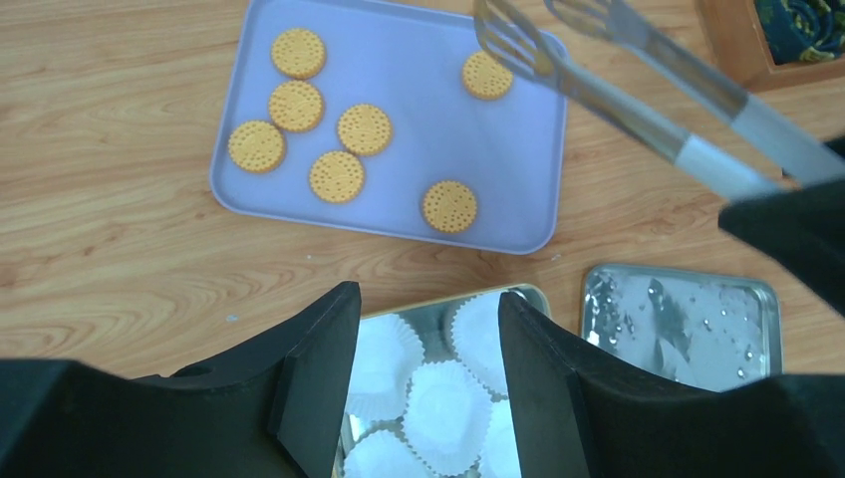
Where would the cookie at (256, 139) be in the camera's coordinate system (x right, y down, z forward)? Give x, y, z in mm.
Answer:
(-154, -92, 379)
